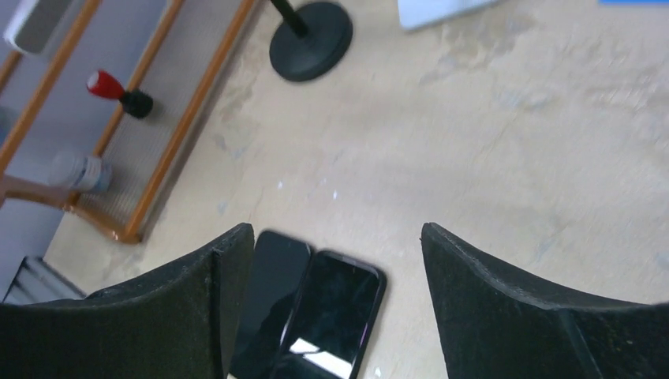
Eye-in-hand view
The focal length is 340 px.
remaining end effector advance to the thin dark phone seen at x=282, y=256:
3 inches.
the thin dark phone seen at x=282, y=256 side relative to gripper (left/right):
Left.
